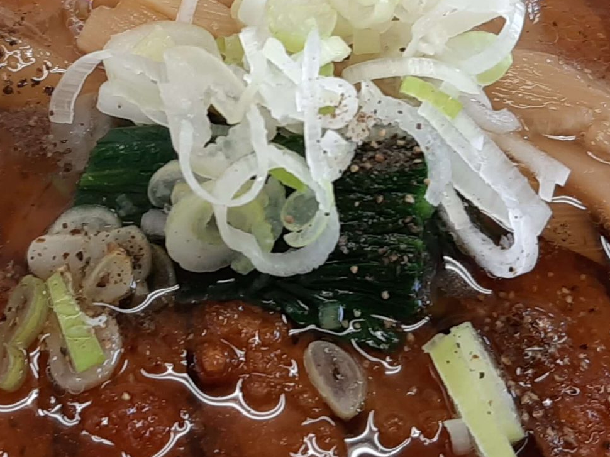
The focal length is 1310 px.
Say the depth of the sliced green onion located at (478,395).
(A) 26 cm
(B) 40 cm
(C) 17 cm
C
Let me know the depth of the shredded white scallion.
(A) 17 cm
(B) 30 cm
A
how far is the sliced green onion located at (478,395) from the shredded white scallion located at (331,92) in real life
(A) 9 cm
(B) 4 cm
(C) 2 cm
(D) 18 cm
B
